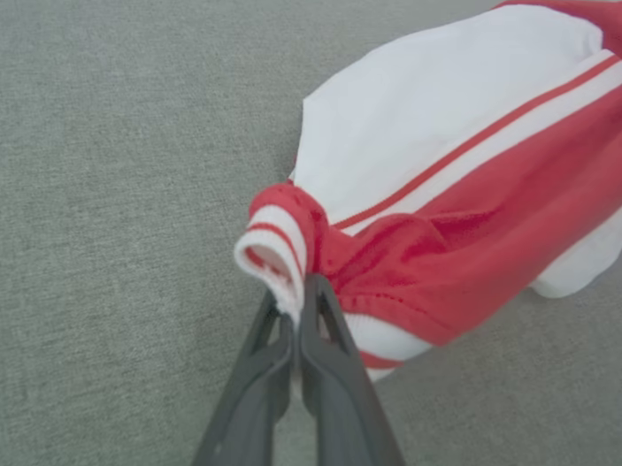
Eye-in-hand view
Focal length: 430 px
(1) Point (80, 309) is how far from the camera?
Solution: 14.4 cm
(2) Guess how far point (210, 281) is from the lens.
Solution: 16.3 cm
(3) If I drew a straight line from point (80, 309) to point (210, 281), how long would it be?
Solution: 4.7 cm
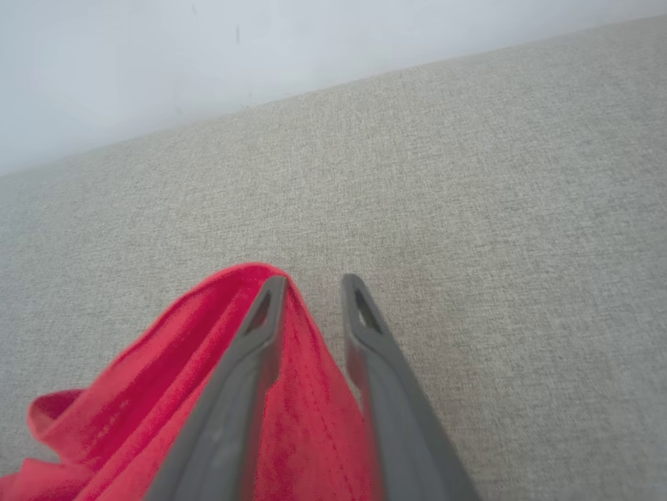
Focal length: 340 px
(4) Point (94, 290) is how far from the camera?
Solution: 20.7 cm
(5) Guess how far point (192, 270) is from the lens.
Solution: 19.7 cm
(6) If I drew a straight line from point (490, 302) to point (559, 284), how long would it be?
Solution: 3.0 cm
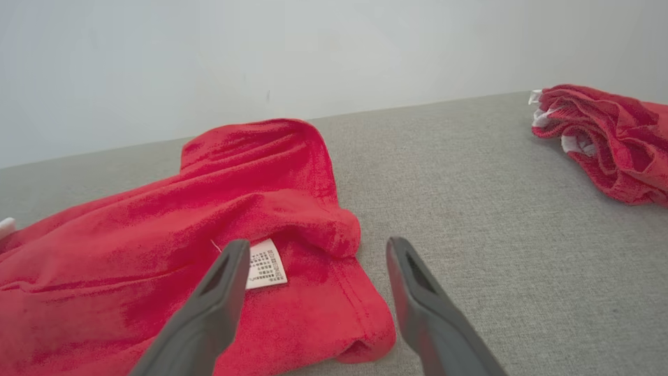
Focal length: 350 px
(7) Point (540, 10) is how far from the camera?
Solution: 57.0 cm
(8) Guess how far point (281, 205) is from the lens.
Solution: 21.2 cm
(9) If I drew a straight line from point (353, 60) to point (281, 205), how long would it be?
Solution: 46.1 cm
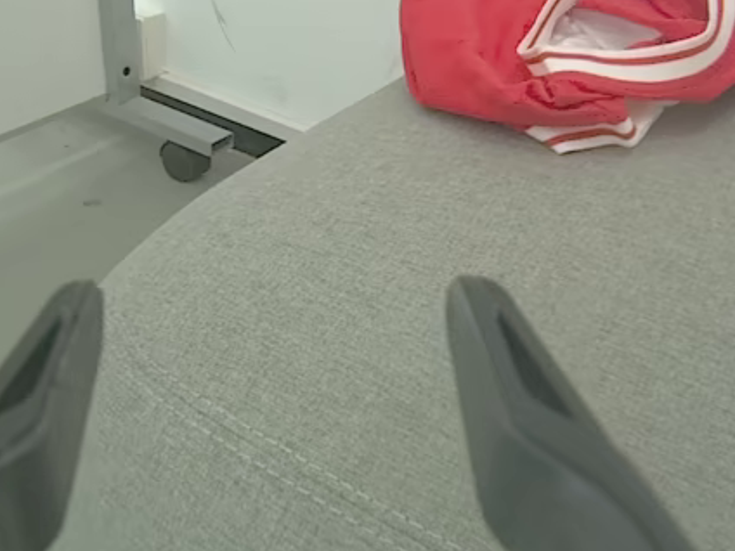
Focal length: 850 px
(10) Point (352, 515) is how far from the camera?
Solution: 27.2 cm
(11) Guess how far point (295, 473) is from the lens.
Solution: 28.1 cm
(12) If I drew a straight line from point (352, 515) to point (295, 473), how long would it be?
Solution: 2.4 cm
